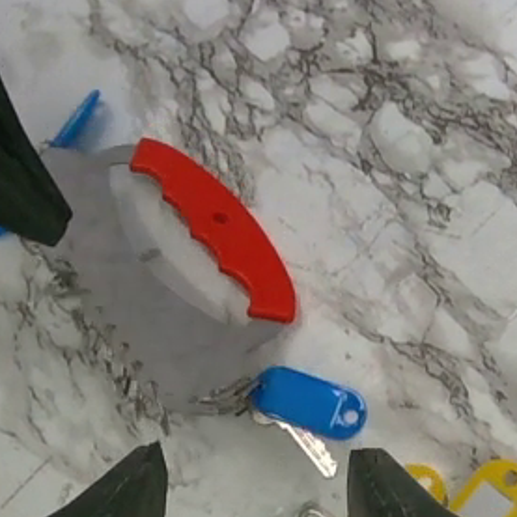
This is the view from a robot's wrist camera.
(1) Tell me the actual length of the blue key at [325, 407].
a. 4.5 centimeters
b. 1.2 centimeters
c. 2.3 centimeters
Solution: a
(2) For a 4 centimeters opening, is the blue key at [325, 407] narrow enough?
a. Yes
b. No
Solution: a
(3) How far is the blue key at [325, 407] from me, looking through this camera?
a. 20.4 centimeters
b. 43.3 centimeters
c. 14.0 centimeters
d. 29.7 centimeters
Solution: d
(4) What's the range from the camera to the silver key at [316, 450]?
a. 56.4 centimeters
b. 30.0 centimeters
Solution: b
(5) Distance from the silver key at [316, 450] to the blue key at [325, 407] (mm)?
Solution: 18 millimeters
